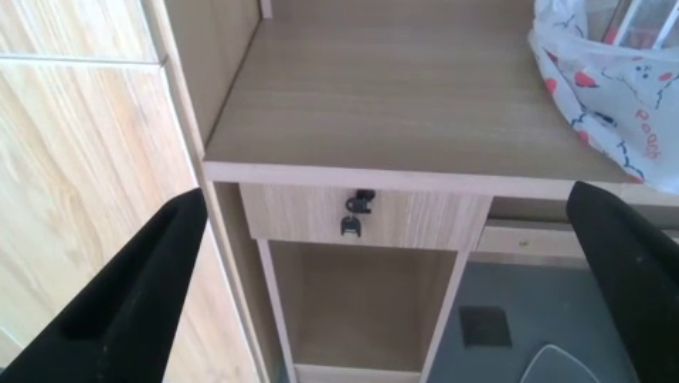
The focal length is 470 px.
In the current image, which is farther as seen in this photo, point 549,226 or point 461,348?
point 461,348

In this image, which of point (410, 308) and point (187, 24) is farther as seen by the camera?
point (410, 308)

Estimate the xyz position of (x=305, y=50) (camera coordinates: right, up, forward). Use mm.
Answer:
(-47, 192, 654)

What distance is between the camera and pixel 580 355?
1.051m

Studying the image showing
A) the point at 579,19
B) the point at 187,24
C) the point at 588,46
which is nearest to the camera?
the point at 187,24

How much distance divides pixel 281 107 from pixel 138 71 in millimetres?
175

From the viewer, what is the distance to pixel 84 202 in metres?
0.561

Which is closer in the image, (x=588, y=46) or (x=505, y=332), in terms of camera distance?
(x=588, y=46)

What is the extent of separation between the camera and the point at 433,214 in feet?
1.801

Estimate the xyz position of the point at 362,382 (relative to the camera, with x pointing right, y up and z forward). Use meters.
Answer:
(0.047, -0.404, 0.967)

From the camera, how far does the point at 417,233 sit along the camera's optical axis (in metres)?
0.573

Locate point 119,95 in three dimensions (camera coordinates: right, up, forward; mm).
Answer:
(-210, 90, 452)

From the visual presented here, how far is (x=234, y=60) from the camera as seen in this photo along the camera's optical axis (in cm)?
60.0

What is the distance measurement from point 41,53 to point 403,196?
0.377 meters

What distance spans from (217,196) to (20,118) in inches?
8.30

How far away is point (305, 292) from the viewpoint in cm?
101.7

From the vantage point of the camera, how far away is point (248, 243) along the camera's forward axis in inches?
27.24

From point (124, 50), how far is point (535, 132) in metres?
0.431

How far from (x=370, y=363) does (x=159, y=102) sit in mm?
678

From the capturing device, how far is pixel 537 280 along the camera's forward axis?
3.865ft

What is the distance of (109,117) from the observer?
47.1 centimetres

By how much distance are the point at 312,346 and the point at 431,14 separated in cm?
65.5

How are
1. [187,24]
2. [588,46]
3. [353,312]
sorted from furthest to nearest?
[353,312] > [588,46] > [187,24]
